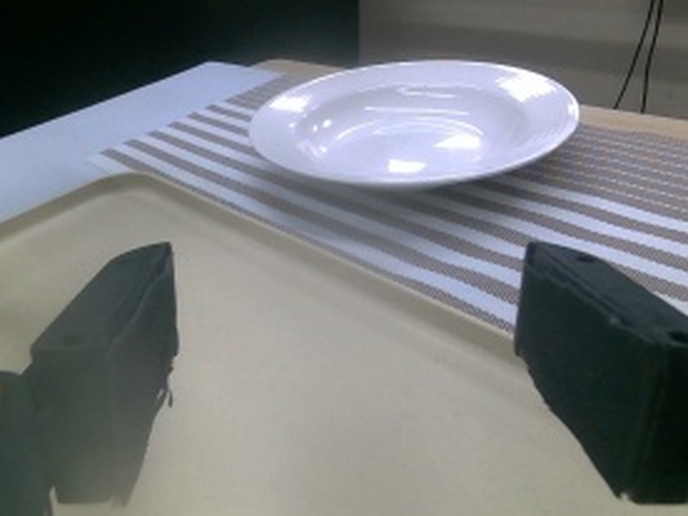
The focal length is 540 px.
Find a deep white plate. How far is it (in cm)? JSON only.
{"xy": [415, 125], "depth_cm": 40.0}
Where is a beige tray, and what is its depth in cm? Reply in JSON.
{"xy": [360, 427], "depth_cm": 19.5}
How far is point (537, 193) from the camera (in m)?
0.318
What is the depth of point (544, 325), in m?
0.089
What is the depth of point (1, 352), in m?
0.253
